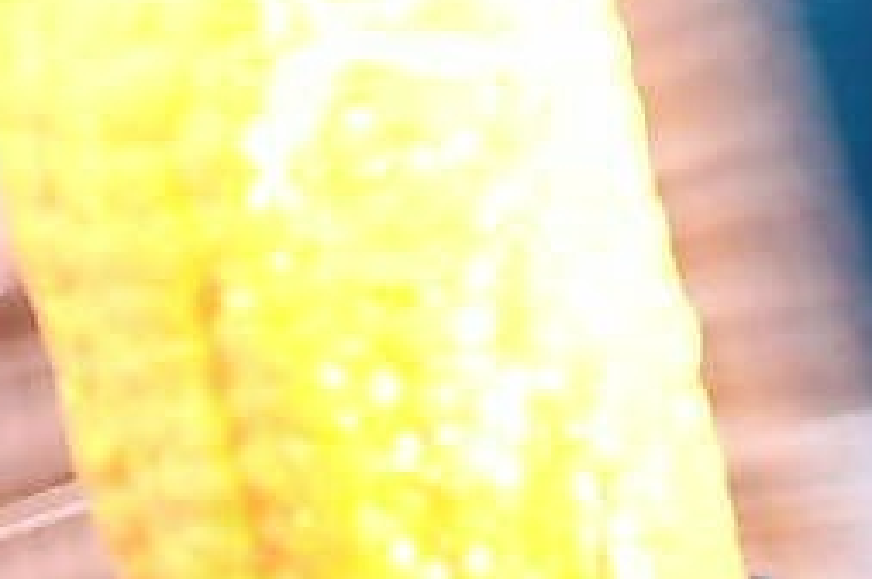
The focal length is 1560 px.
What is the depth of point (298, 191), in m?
0.09
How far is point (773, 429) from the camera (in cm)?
21.9
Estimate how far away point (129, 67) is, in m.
0.10
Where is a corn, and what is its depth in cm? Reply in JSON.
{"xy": [346, 249], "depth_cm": 9.5}
